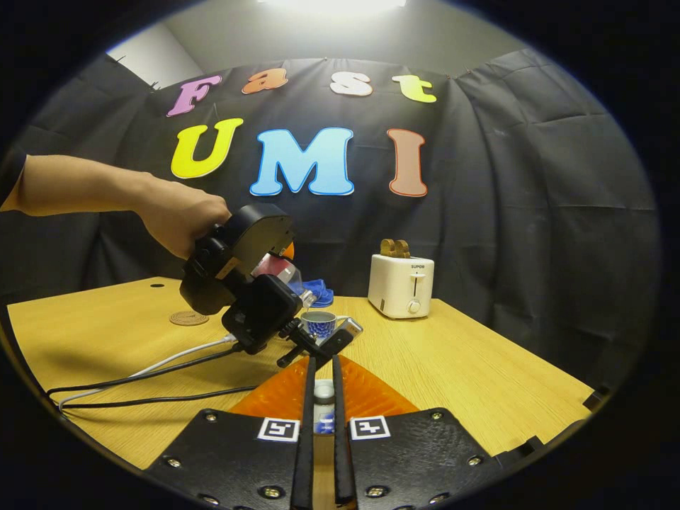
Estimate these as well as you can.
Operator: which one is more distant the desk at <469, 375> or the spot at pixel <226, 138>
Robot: spot at pixel <226, 138>
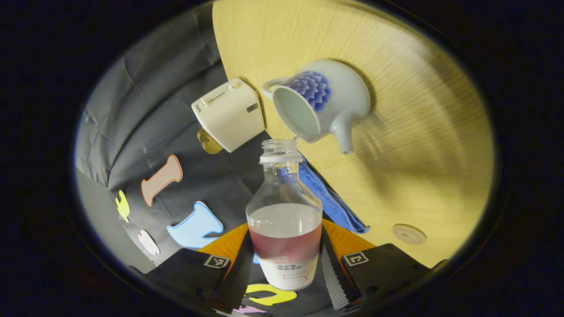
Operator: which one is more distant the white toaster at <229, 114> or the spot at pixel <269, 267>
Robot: white toaster at <229, 114>
